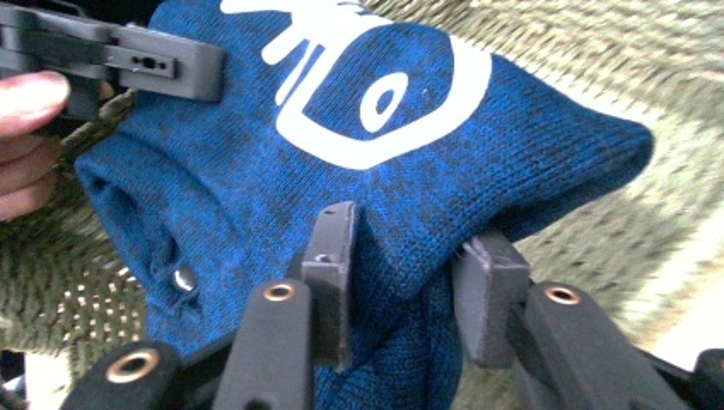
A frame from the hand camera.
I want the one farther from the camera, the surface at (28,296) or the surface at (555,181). The surface at (28,296).
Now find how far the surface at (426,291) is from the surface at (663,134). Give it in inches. 8.1 inches.
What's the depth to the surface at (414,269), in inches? 3.3 inches.
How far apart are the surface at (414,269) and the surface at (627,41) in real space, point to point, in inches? 10.2 inches.
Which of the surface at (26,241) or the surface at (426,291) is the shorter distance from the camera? The surface at (426,291).
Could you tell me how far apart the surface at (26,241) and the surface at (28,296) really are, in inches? 1.8 inches.
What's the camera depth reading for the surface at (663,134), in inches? 8.3 inches.
